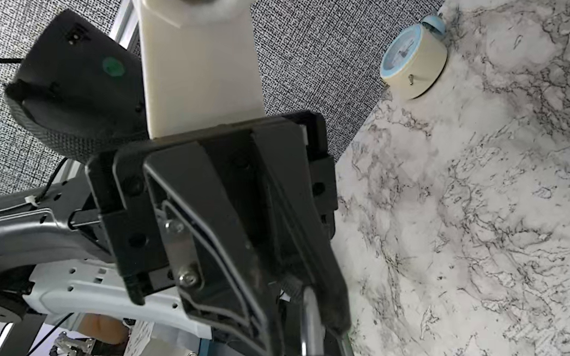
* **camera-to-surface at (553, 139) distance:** 298 mm
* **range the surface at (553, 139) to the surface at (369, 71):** 406 mm
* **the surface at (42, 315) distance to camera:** 421 mm
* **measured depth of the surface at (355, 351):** 408 mm
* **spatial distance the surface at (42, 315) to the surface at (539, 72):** 572 mm
